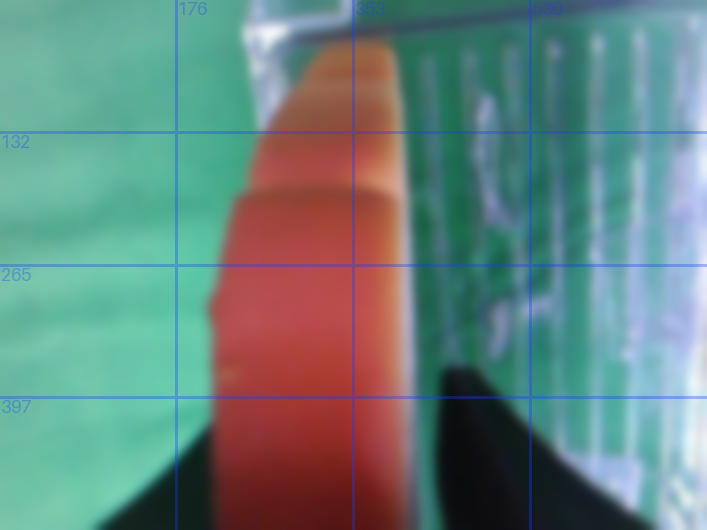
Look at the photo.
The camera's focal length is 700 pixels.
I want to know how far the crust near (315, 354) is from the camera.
Around 6.6 cm
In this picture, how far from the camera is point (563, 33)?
Around 18.1 cm
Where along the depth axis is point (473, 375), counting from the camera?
Around 11.5 cm
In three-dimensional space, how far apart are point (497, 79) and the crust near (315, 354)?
Around 13.9 cm
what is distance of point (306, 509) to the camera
Around 6.6 cm
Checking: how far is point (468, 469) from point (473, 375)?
Around 1.5 cm
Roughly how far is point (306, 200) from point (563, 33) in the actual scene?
Around 13.5 cm
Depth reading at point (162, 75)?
Around 18.6 cm
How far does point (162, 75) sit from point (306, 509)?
Around 14.8 cm
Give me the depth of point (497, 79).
Around 18.6 cm
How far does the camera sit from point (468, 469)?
Around 10.6 cm
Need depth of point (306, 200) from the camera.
Around 7.2 cm
